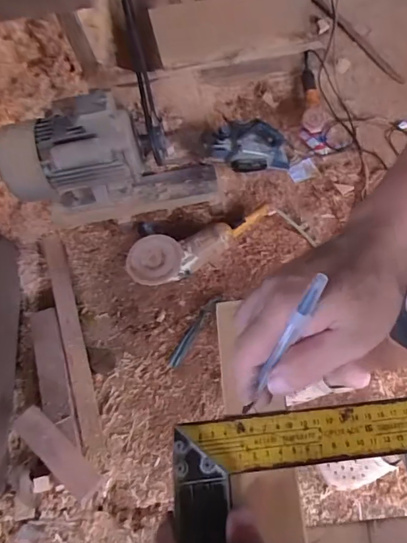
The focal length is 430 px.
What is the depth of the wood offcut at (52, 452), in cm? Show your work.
Opposite edges: (21, 413), (94, 492)
True size ~ 29.1 cm
Size in the image = sqrt((94 - 21)**2 + (492 - 413)**2) = 108 px
Distance from the camera = focal length * true size / size in the image = 430 * 29.1 / 108 = 115.9 cm
